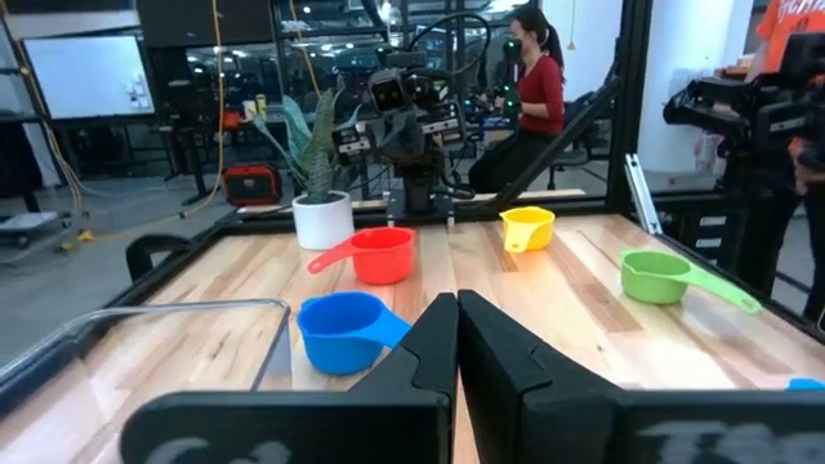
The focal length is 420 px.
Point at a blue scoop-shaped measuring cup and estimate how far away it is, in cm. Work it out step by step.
Location: (342, 342)
Edges: (305, 343), (400, 319)
Span in the image = √((400 − 305)² + (343 − 319)²) = 98 px
True span ≈ 8.5 cm
Distance = focal length × true span / span in the image = 420 × 8.5 / 98 = 36.4 cm
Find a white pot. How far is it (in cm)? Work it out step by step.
Location: (325, 227)
Edges: (295, 224), (351, 217)
Span in the image = √((351 − 295)² + (224 − 217)²) = 56 px
True span ≈ 9.0 cm
Distance = focal length × true span / span in the image = 420 × 9.0 / 56 = 67.5 cm
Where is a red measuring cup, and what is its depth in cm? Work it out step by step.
Location: (379, 246)
Edges: (319, 255), (413, 255)
Span in the image = 413 − 319 = 94 px
True span ≈ 12.3 cm
Distance = focal length × true span / span in the image = 420 × 12.3 / 94 = 55.0 cm
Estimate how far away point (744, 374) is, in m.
0.350
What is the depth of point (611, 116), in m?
0.714
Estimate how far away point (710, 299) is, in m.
0.465
